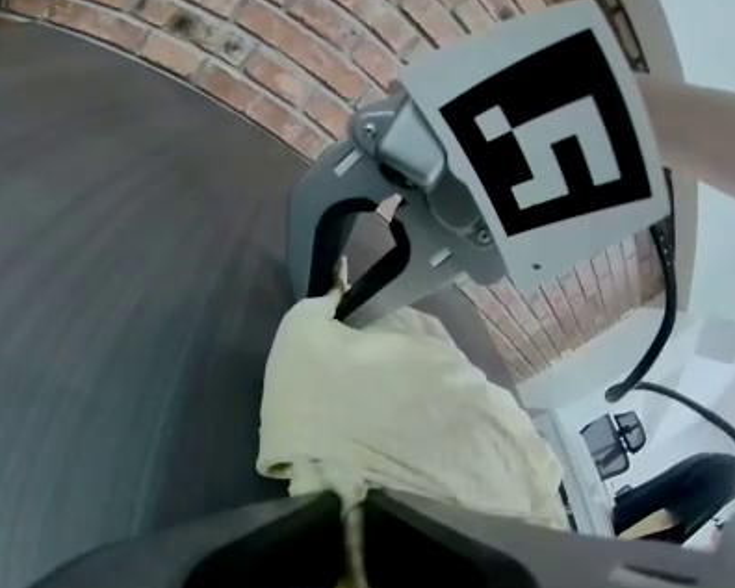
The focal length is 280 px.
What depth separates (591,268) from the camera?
2.520 ft

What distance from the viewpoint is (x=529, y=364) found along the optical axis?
106.9cm

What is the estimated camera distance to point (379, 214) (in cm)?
60.1

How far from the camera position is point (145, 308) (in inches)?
4.61

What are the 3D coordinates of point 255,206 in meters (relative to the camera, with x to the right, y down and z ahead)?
(-0.109, -0.089, 0.268)

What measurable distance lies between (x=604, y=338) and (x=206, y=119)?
1.42 meters

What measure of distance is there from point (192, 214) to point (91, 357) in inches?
5.42

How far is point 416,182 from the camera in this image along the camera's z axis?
0.11m

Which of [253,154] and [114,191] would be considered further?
[253,154]

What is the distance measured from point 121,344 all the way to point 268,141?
0.44 m

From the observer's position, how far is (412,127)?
0.10 metres

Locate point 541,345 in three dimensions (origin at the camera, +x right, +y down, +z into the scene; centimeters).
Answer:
(68.1, 17.8, 99.7)

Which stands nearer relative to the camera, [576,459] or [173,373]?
[173,373]

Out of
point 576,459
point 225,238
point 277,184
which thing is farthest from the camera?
point 576,459

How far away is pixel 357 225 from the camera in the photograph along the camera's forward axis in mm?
458

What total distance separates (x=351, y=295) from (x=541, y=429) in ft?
3.53

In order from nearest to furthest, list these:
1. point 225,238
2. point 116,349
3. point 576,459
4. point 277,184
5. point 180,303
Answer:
1. point 116,349
2. point 180,303
3. point 225,238
4. point 277,184
5. point 576,459

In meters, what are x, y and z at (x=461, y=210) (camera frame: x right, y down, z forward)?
(0.042, -0.038, 0.126)

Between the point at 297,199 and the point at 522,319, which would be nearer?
the point at 297,199

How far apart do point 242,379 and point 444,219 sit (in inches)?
5.01

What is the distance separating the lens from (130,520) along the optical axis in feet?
0.18

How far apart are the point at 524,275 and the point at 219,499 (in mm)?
153

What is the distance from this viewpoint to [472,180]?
9.8cm
